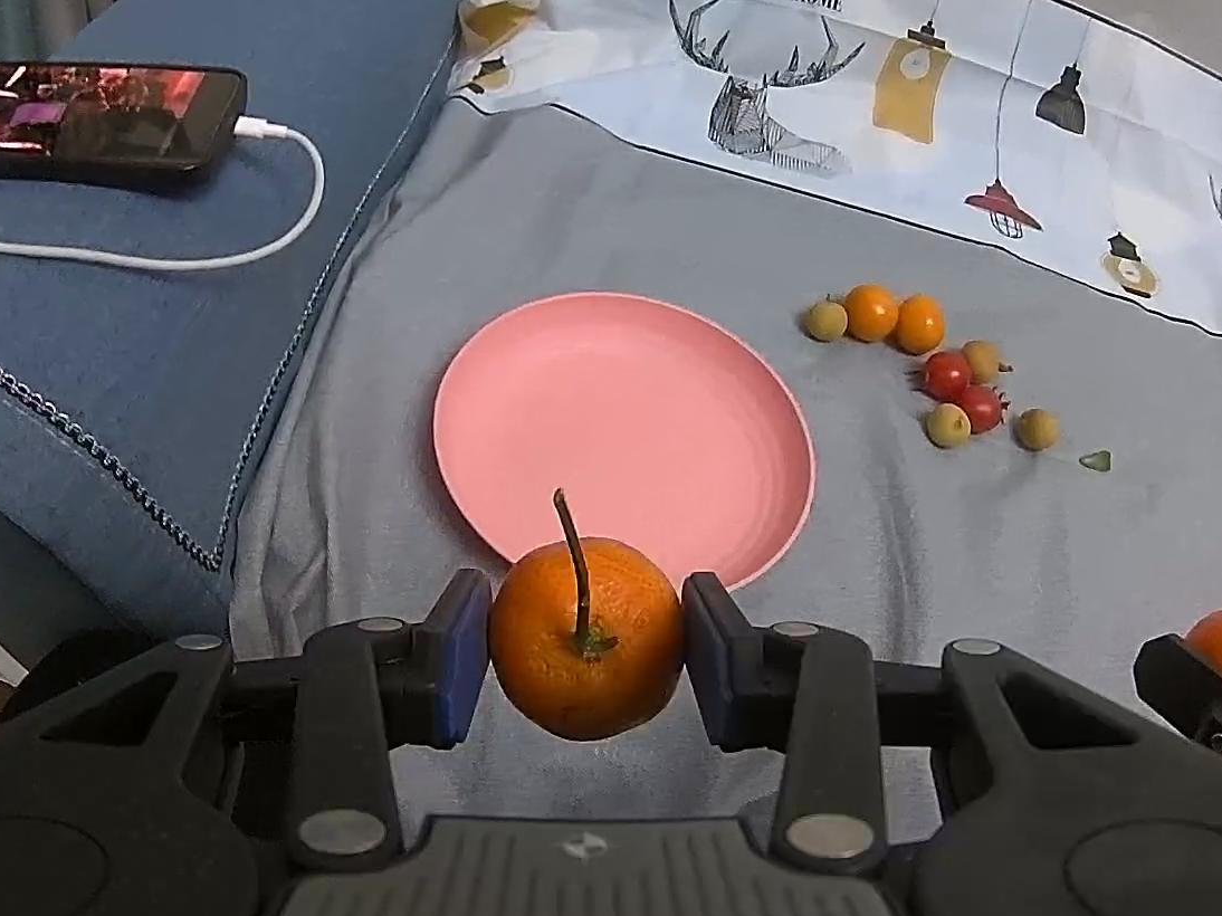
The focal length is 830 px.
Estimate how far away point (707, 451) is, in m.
0.445
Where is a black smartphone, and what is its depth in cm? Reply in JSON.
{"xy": [151, 129], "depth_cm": 30.0}
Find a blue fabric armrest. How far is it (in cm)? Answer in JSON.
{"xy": [57, 431], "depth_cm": 23.9}
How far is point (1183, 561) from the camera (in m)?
0.447
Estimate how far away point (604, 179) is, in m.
0.591
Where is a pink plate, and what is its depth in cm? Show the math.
Pixel: (678, 446)
Edge pixels: (434, 407), (813, 463)
Size in the image = √((813 − 434)² + (463 − 407)²) = 383 px
Real size ≈ 20.0 cm
Distance from the camera = focal length × real size ÷ size in the image = 830 × 20.0 ÷ 383 = 43.3 cm
